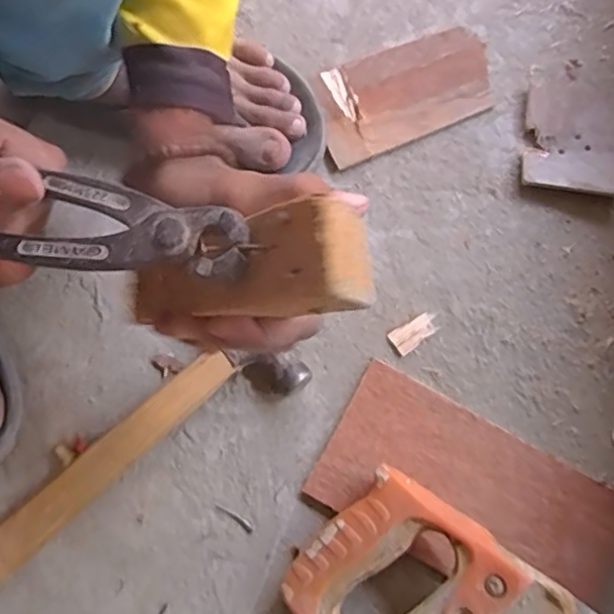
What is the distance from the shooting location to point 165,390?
43.7 centimetres

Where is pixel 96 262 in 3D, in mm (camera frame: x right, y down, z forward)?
(-79, -17, 232)

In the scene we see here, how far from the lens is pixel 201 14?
0.291 meters

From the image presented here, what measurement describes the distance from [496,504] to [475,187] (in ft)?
0.761

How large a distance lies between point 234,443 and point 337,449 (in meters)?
0.072

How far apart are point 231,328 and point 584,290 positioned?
29.5 centimetres

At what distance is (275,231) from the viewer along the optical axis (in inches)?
8.80

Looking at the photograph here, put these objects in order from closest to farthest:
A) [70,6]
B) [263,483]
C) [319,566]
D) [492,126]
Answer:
[70,6], [319,566], [263,483], [492,126]

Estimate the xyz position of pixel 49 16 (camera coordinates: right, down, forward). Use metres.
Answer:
(-0.108, -0.123, 0.258)

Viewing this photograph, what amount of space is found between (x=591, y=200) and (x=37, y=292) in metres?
0.425

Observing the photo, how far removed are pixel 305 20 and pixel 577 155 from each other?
248 millimetres

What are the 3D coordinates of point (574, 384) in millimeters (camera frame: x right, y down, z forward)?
(188, 54, 438)

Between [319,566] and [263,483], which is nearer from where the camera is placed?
[319,566]

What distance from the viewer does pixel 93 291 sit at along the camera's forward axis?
0.475 meters

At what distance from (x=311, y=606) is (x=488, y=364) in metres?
0.198

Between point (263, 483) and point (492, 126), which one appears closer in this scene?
point (263, 483)

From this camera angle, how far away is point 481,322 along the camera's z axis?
0.452 metres

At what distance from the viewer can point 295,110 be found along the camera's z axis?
472 mm

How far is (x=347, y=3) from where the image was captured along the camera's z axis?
20.57 inches

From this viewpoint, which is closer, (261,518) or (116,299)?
(261,518)

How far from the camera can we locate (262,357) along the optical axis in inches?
17.10

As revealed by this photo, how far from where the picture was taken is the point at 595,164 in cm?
46.7

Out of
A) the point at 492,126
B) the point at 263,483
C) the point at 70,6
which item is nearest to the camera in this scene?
the point at 70,6
